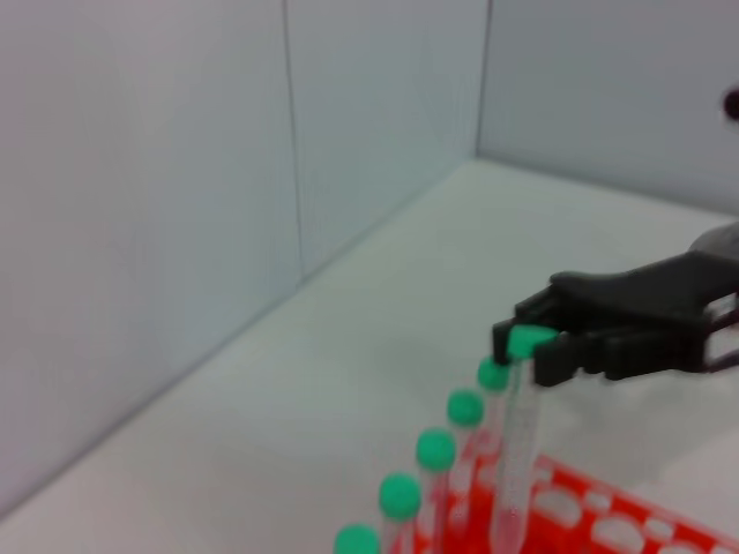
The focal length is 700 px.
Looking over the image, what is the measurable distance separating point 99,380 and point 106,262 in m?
0.094

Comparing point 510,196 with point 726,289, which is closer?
point 726,289

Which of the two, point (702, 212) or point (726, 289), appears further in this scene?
point (702, 212)

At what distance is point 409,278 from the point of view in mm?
746

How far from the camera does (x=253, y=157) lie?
1.913ft

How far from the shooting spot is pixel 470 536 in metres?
0.436

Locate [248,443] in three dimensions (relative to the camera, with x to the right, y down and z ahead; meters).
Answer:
(-0.088, 0.128, 0.548)

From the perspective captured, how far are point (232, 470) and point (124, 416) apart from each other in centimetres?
10.3

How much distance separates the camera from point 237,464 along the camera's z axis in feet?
1.741

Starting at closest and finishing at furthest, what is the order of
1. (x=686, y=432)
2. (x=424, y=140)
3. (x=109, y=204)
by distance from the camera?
(x=109, y=204)
(x=686, y=432)
(x=424, y=140)

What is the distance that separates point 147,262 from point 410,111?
0.369 meters

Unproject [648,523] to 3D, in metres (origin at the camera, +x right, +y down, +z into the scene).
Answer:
(0.168, 0.144, 0.418)

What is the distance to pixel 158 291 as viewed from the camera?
0.546 meters

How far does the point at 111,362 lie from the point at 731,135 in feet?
2.229

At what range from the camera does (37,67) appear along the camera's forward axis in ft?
1.331

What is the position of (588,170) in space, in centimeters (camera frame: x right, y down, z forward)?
(28.4, -13.8, 88.6)

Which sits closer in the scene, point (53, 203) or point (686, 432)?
point (53, 203)

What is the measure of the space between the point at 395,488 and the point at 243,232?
0.313 metres

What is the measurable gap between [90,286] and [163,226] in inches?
2.75

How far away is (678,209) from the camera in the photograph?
2.806 feet

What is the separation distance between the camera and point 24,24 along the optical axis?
391 mm

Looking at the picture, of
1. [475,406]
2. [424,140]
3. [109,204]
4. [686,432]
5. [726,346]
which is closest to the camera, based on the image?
[475,406]

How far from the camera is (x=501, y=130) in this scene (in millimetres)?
924
